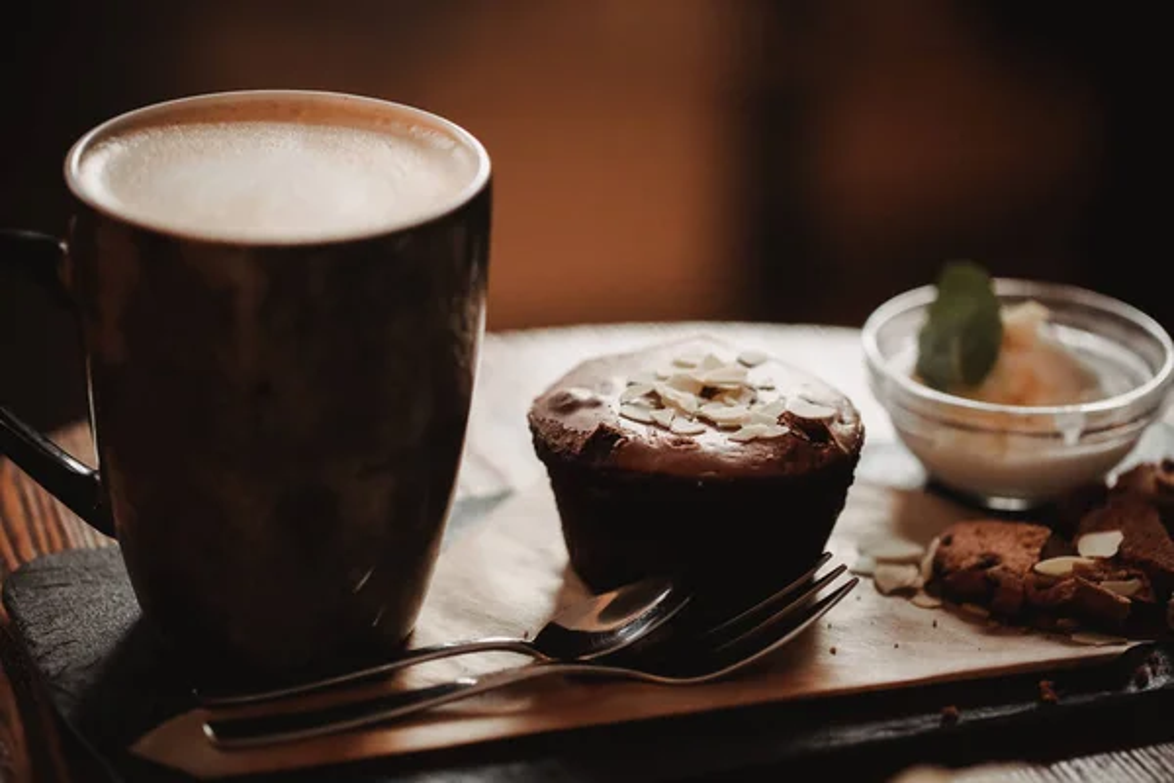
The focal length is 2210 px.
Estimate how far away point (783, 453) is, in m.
0.482
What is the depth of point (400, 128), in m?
0.482
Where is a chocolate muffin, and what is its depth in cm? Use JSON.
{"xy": [697, 466], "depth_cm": 47.6}
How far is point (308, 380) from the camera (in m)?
0.425
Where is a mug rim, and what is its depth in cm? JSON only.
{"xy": [276, 92], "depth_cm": 48.4}
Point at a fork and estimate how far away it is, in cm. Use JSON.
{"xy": [679, 666], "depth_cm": 46.7}
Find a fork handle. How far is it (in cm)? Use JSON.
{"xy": [376, 705], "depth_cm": 44.8}
